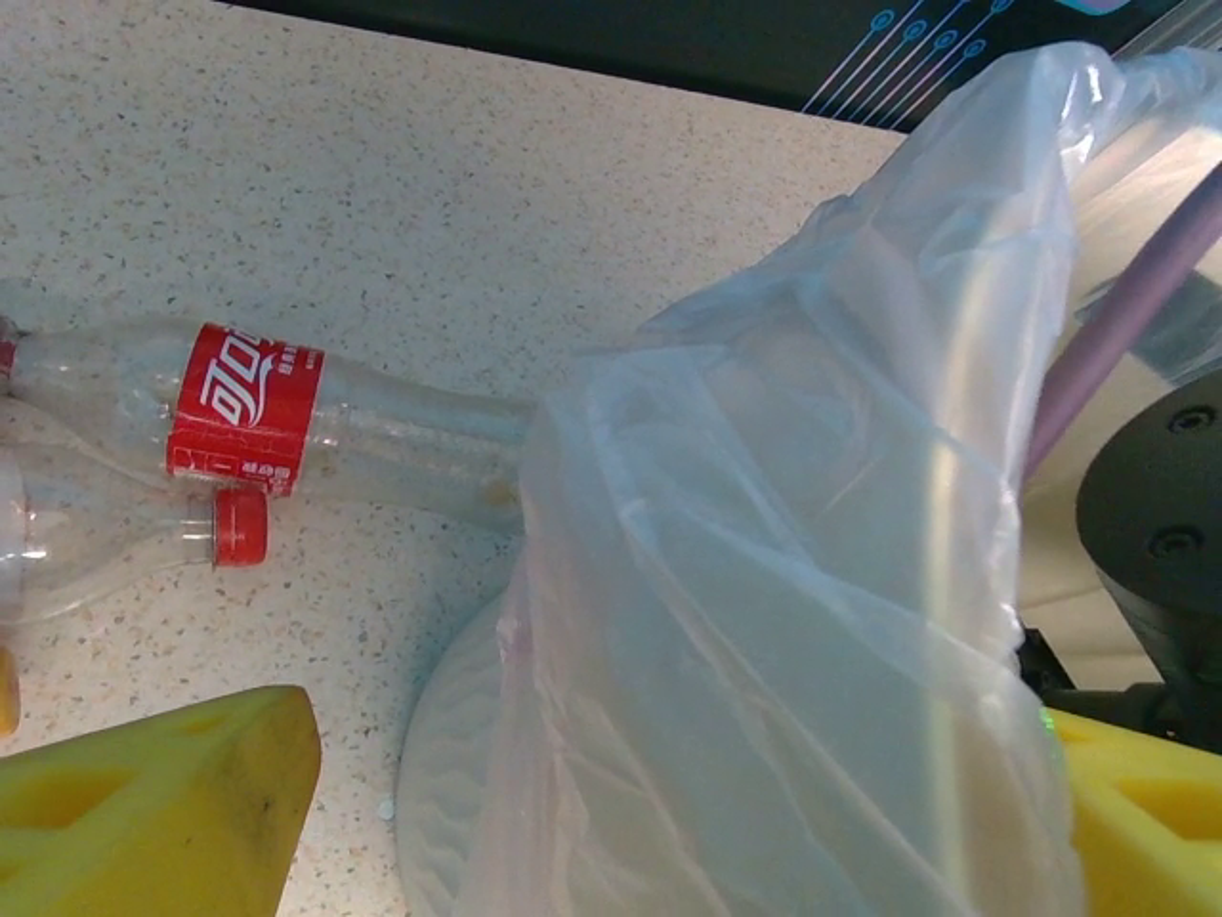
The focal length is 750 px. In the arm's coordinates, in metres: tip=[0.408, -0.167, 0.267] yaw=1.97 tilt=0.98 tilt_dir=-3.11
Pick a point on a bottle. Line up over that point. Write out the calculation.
Bottle: pixel (176, 396)
Spot straight below the gripper: (330, 764)
Offset right in the image ≈ -0.079 m
Offset up in the image ≈ 0.120 m
Image right, in the arm's axes = (cos(yaw), sin(yaw)) = (cos(1.97), sin(1.97)) = (-0.389, 0.921)
Image up, in the arm's axes = (-sin(yaw), cos(yaw)) = (-0.921, -0.389)
Move = offset right · image right + offset up · image up = -0.079 · (-0.389, 0.921) + 0.120 · (-0.921, -0.389) = (-0.080, -0.119) m
Goal = tip + move = (0.408, -0.167) + (-0.080, -0.119) = (0.328, -0.286) m
Distance to move = √((-0.080)² + (-0.119)²) = 0.143 m
Lined up before the move (within 0.02 m)? 0.143 ≥ 0.02, so no
